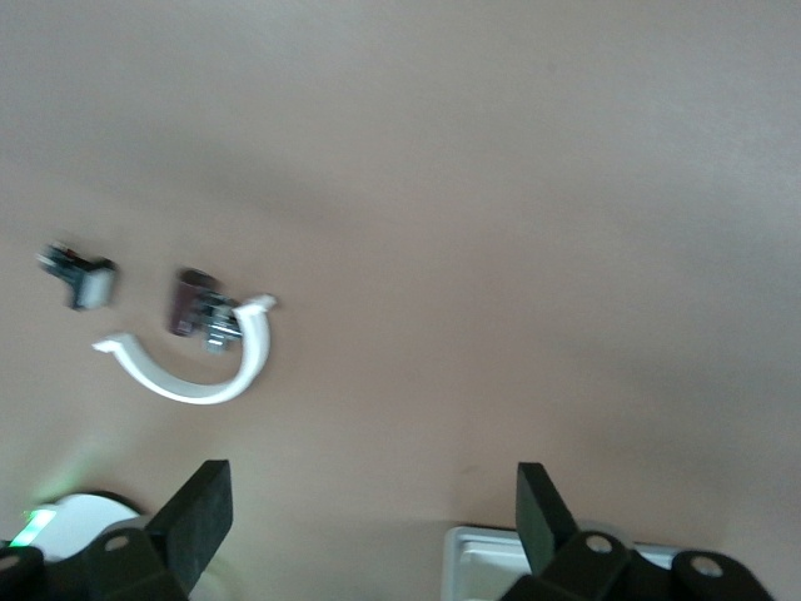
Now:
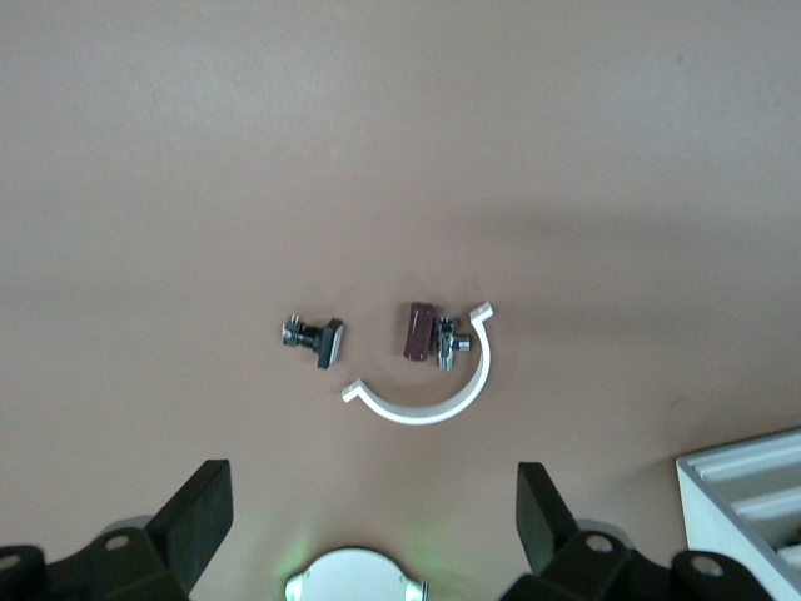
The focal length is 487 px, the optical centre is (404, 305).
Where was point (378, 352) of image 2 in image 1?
[150, 309]
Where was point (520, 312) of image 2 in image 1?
[307, 317]
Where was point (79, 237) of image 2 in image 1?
out of view
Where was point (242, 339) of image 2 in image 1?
[6, 249]
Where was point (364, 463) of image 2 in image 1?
[128, 419]
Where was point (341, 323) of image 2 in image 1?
[110, 266]
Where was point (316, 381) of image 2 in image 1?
[80, 318]
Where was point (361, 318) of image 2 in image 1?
[134, 267]
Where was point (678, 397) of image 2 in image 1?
[472, 466]
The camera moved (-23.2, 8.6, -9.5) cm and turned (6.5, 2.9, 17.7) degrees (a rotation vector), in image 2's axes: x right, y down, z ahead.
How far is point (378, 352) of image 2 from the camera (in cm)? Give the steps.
Match in image 1: (150, 309)
Lens distortion: small
Corrected for the turn = (150, 309) rotated by (-6.5, -2.9, -17.7) degrees = (136, 449)
Shift in x = 136 - 378 = -242 px
Pixels from centre = 136 - 404 = -268 px
Depth = (focal length * move right - pixels from centre * move ahead) / shift = (487 * (-23.2) - (-268) * (-9.5)) / (-242) = (-11298.4 - 2546) / (-242) = -13844.4 / (-242) = 57.2 cm
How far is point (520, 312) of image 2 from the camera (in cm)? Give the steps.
Match in image 1: (307, 317)
Lens distortion: small
Corrected for the turn = (307, 317) rotated by (-6.5, -2.9, -17.7) degrees = (297, 406)
Shift in x = 297 - 520 = -223 px
Pixels from centre = 297 - 404 = -107 px
Depth = (focal length * move right - pixels from centre * move ahead) / shift = (487 * (-23.2) - (-107) * (-9.5)) / (-223) = (-11298.4 - 1016.5) / (-223) = -12314.9 / (-223) = 55.2 cm
